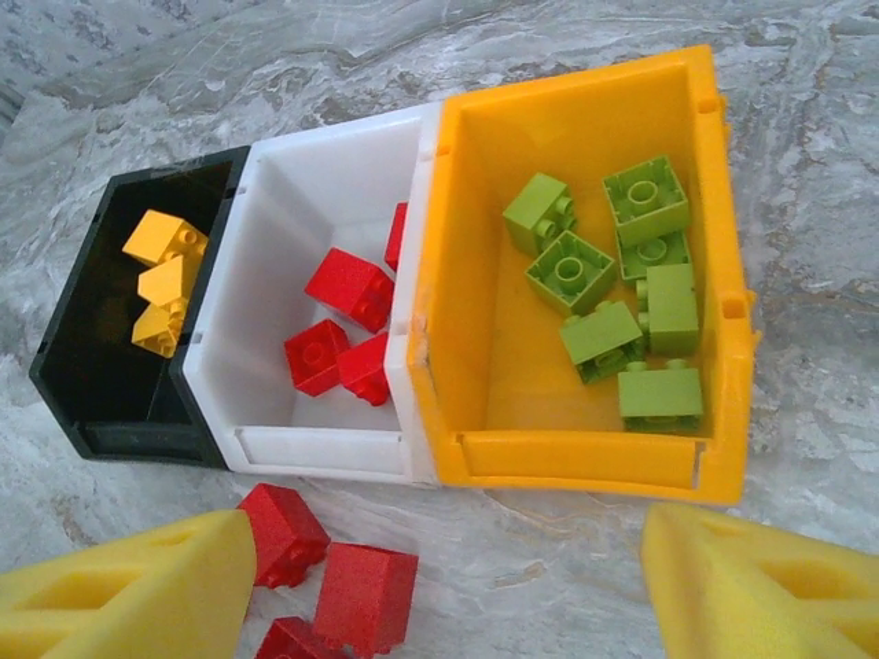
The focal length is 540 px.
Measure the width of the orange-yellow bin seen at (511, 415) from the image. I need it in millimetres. Approx. 121 millimetres.
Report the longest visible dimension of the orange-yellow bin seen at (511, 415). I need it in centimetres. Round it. Approx. 18 centimetres.
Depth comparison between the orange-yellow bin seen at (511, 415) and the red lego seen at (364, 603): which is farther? The orange-yellow bin.
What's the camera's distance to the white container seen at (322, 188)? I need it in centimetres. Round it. Approx. 32 centimetres.
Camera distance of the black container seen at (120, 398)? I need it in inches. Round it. Approx. 13 inches.
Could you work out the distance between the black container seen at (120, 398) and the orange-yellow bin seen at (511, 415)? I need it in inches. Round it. Approx. 10 inches.
